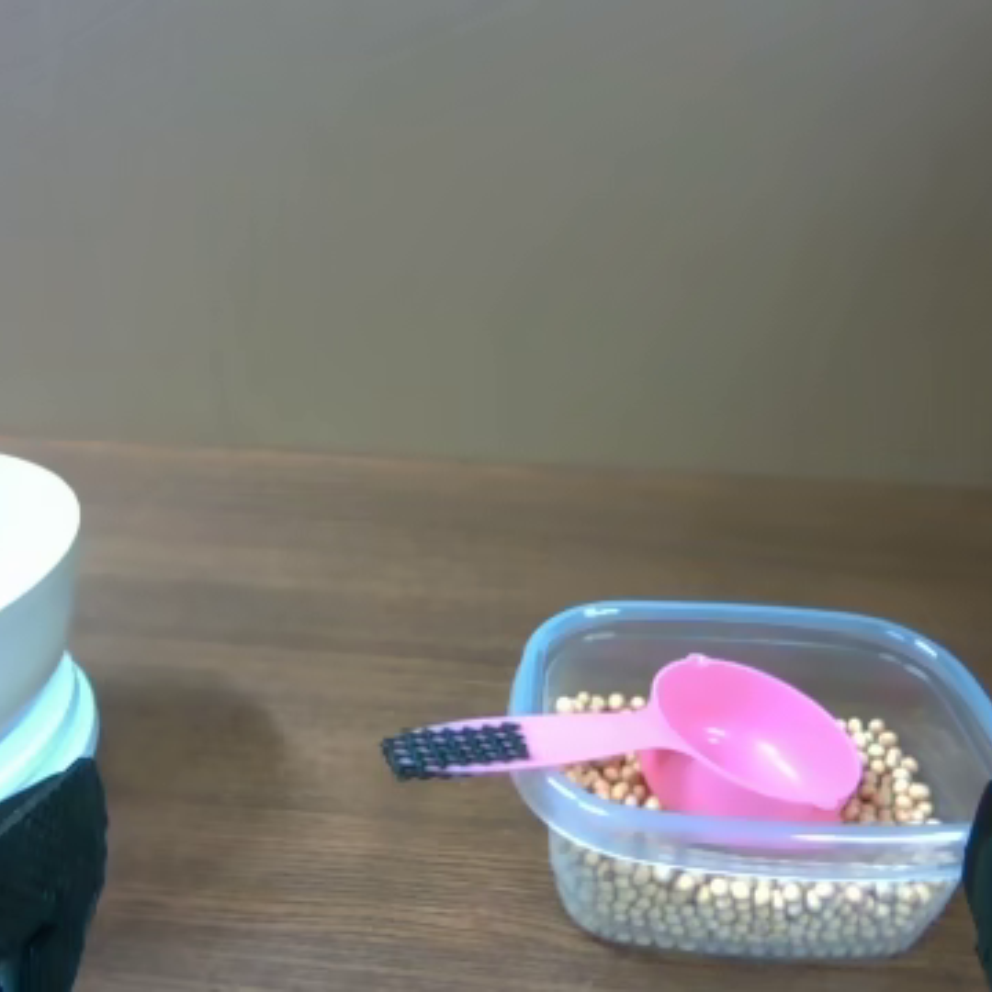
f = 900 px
Prompt: L/R offset to the glossy pink plastic scoop located at [759, 715] from the tips?
a) right by 80 mm
b) left by 80 mm
Response: a

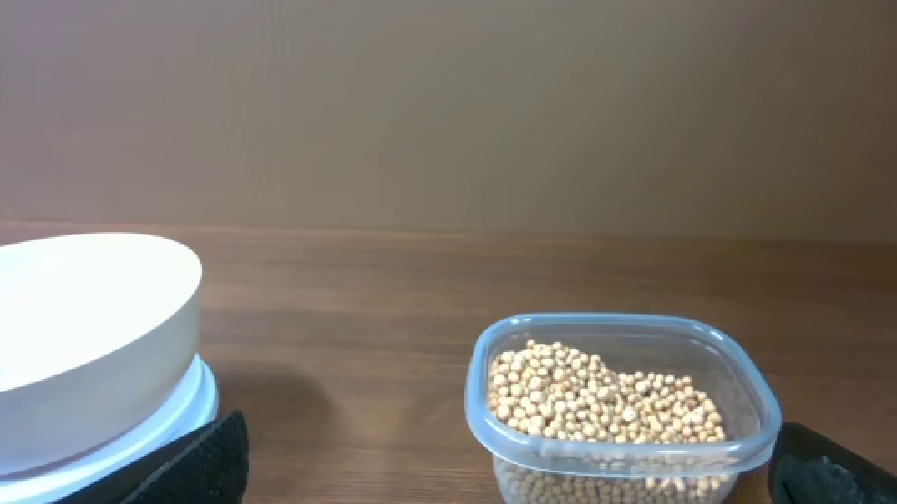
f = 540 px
Prompt: L/R offset to the bowl located at [91, 294] from the tips?
a) left by 280 mm
b) right by 280 mm
Response: a

